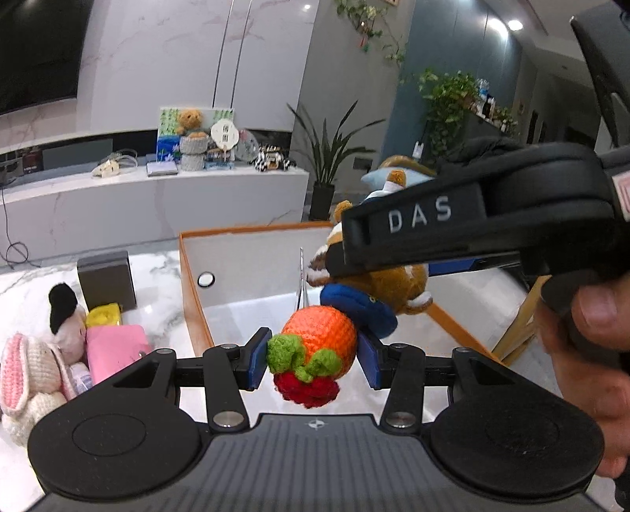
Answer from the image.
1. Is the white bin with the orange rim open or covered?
The bin is open at the top.
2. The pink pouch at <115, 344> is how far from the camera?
251 millimetres
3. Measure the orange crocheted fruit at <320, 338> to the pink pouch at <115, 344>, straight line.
255 millimetres
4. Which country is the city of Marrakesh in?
Marrakesh is in Morocco.
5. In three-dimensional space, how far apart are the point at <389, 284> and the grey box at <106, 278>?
336 millimetres
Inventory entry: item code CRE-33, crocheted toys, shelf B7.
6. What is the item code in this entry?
CRE-33
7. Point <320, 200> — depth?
1683 millimetres
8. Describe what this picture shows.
A black gripper holds a small crocheted toy in front of a white bin with orange edges, with other soft toys on a marble surface and a living space behind.
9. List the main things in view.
Gripper, crocheted toys, white bin, plants, marble surfaces, hand
